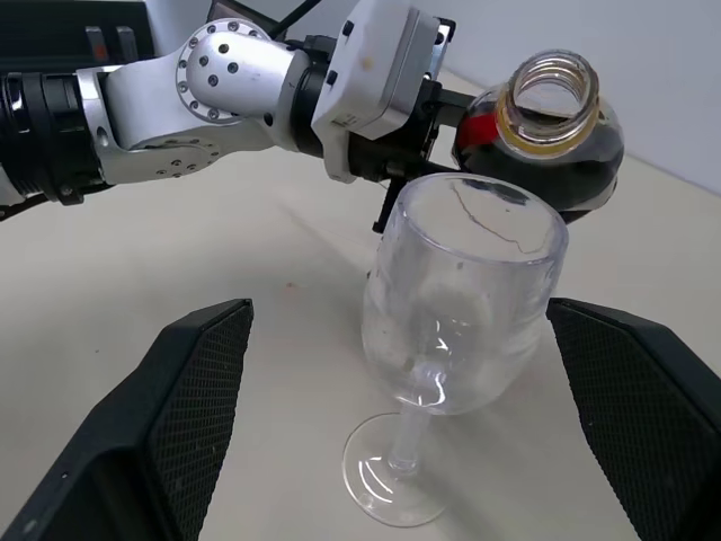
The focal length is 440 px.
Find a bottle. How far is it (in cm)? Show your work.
Location: (542, 132)
Opposite edges: (482, 93), (620, 162)
Span in the image = sqrt((620 - 482)**2 + (162 - 93)**2) = 154 px
Physical span ~ 6.8 cm
Depth = focal length * physical span / span in the image = 440 * 6.8 / 154 = 19.4 cm
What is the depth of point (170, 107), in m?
0.246
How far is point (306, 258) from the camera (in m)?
0.407
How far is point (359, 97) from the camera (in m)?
0.185
